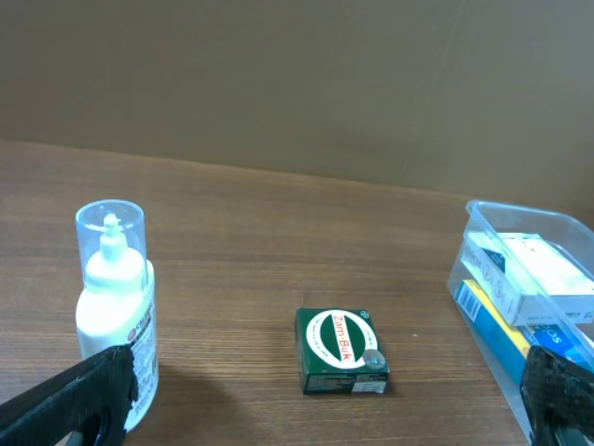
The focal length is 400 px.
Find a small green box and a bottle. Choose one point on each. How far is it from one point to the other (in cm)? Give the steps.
Small green box: at (339, 353), depth ≈ 29.4 cm
Bottle: at (116, 310), depth ≈ 19.5 cm
Offset in the image plane ≈ 12.2 cm
Depth offset = 29.4 - 19.5 = 9.9 cm
Straight-line distance = sqrt(offset in the image plane^2 + depth offset^2) = sqrt(12.2^2 + 9.9^2) = 15.7 cm
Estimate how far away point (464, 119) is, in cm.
62.3
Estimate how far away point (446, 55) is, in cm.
56.7
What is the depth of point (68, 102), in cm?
52.5
